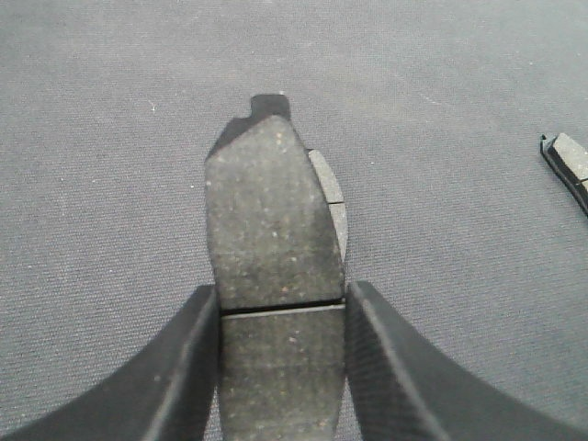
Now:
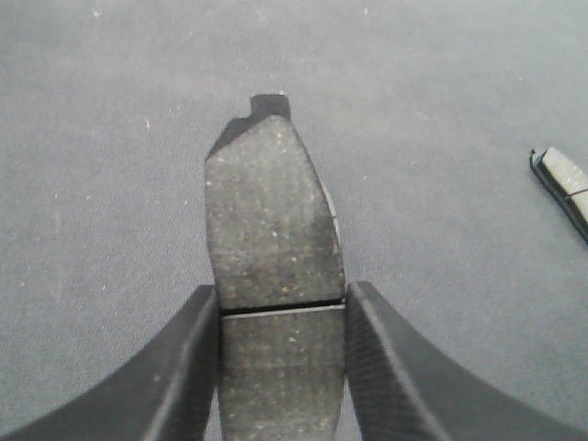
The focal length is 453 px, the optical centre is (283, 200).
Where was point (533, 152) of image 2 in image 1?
[543, 137]
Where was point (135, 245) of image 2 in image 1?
[141, 229]
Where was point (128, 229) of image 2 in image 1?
[134, 212]
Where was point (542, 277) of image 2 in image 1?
[551, 264]
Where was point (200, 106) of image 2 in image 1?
[206, 89]
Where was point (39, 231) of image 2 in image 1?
[46, 214]
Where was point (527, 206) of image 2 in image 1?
[537, 192]
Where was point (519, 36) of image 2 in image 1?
[530, 20]
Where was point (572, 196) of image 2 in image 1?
[583, 182]
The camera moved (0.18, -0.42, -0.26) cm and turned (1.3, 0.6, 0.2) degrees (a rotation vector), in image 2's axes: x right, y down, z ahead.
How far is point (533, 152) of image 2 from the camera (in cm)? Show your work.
Same point in image 1: (543, 137)
Lens distortion: small
Without the rotation = (543, 137) rotated by (-1.3, -0.6, -0.2) degrees = (536, 147)
Parallax in y = 147 - 152 = -5 px, too small to triangulate
Depth ~ 43.1 cm
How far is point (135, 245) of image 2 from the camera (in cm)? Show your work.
Same point in image 1: (141, 229)
Lens distortion: small
Without the rotation = (141, 229) rotated by (-1.3, -0.6, -0.2) degrees = (136, 240)
Parallax in y = 240 - 245 = -5 px, too small to triangulate
Depth ~ 31.7 cm
